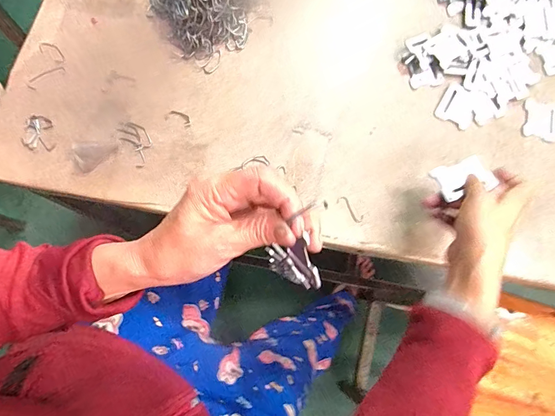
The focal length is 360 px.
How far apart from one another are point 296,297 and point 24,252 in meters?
0.862

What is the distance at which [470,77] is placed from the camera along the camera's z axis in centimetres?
47.5

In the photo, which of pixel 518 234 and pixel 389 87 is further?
pixel 389 87

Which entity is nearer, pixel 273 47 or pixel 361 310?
pixel 273 47

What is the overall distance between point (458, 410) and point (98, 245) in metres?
0.282

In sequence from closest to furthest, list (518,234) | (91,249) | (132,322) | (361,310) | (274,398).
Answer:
(91,249) → (518,234) → (132,322) → (274,398) → (361,310)

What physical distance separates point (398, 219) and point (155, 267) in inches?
11.87

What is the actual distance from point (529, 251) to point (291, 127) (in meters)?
0.321

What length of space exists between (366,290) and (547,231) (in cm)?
65.3

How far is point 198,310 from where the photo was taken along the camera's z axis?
0.558m

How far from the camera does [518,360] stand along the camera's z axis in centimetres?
54.8

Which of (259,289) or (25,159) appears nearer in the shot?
(25,159)

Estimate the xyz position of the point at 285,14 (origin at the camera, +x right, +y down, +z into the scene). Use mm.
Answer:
(11, -272, 506)

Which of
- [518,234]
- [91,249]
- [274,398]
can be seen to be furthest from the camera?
[274,398]

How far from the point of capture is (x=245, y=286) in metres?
1.088

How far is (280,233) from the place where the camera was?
0.212 meters

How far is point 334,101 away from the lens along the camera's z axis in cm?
46.9

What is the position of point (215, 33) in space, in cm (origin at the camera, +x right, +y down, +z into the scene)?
(-8.2, -23.1, 47.7)

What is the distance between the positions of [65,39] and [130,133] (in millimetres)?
167

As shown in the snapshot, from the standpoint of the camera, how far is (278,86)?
1.558 ft

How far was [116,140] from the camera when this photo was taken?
0.446 metres

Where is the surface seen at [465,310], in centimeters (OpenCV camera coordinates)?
(14.8, 8.1, 28.3)

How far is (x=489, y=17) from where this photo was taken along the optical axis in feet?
1.616
